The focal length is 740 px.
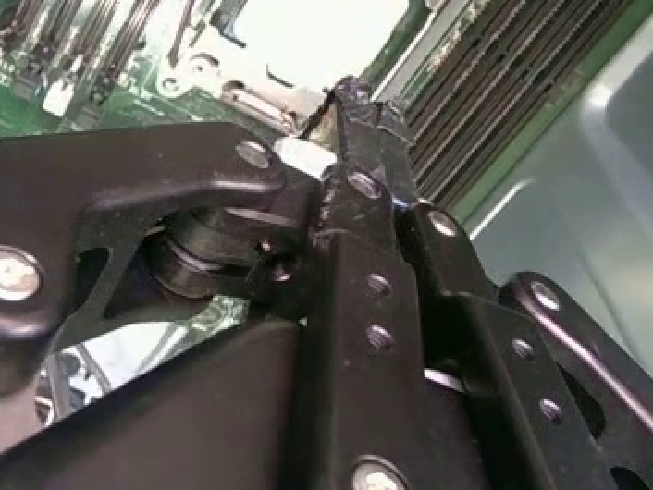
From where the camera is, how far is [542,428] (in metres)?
0.082

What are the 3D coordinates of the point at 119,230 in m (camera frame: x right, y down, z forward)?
(-0.026, -0.002, 0.091)

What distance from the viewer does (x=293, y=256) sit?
11.5cm

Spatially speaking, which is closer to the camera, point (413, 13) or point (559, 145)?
point (413, 13)

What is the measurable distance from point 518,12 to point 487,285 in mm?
139

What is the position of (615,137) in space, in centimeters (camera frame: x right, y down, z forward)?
(9.0, -3.4, 22.8)

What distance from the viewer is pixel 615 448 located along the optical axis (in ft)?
0.343

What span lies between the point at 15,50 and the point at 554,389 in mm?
192

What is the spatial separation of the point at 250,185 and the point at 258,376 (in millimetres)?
35

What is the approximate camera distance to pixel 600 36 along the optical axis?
23.2 cm

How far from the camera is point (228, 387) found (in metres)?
0.076

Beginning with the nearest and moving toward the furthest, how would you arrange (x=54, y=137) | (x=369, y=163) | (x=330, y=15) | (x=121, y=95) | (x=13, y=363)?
(x=13, y=363) → (x=54, y=137) → (x=369, y=163) → (x=330, y=15) → (x=121, y=95)

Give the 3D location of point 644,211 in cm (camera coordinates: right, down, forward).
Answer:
(8.8, -0.9, 20.5)

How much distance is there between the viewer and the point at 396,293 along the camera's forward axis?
94 millimetres

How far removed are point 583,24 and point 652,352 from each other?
0.106m

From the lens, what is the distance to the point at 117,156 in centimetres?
9.4

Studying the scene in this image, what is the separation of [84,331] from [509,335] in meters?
0.055

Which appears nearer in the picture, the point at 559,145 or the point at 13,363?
the point at 13,363

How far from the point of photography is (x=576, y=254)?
0.221 m

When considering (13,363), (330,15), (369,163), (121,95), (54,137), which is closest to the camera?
(13,363)

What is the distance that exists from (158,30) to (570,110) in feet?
0.456

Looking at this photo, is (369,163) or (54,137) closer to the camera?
(54,137)

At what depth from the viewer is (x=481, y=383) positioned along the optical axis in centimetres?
9.0
